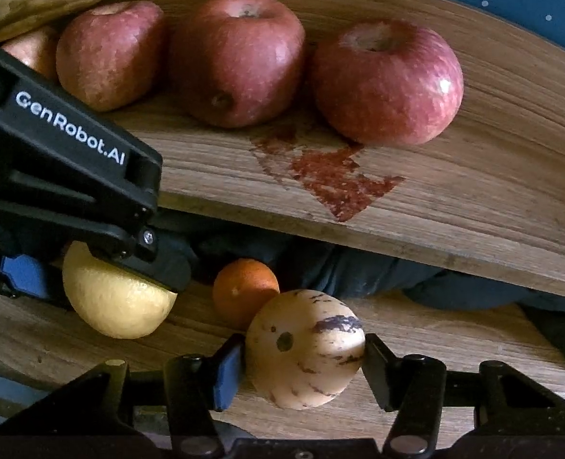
Prompt: depth from camera for pixel <312, 108>
Give it in meters. Roughly is fine. Digits only.
Response: 0.18

Prompt: How far is pixel <216, 318> away from pixel <312, 108>? Give it in meters. Roughly is fine. Digits only.
Response: 0.12

Prompt: If I drew a straight line from pixel <412, 248> to pixel <220, 318>, how long would it be? Give it in meters. Roughly is fine. Digits only.
Response: 0.10

Prompt: please estimate depth for pixel <220, 318>
Give it in meters. Roughly is fine. Digits only.
Response: 0.18

Prompt: Determine whether pixel <412, 248> or pixel <299, 98> is closer to the camera.
Response: pixel <412, 248>

